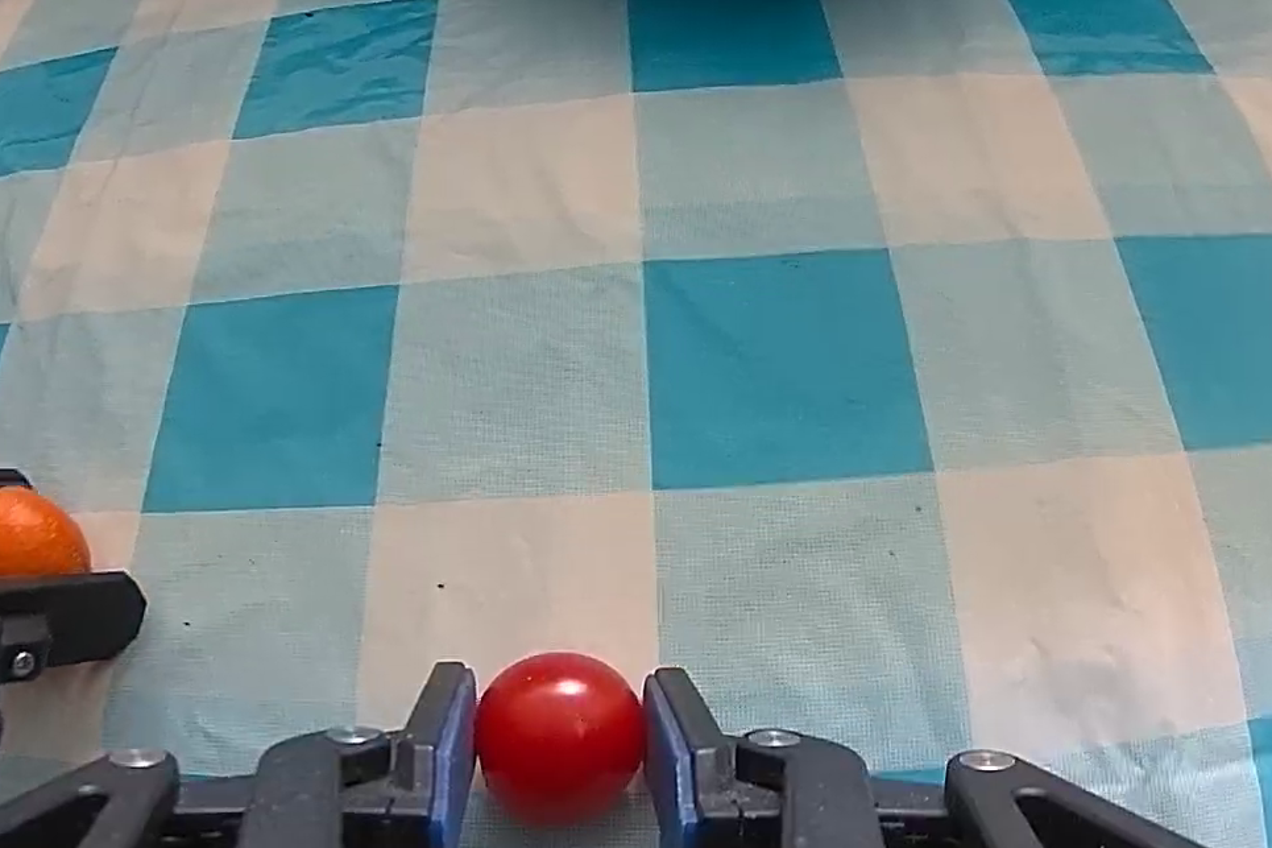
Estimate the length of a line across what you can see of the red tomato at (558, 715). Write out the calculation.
Real size ~ 2.6 cm
Endpoints: (554, 651), (566, 826)
Size in pixels = sqrt((566 - 554)**2 + (826 - 651)**2) = 175 px
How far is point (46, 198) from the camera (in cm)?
25.6
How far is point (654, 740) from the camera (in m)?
0.124
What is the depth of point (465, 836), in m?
0.163
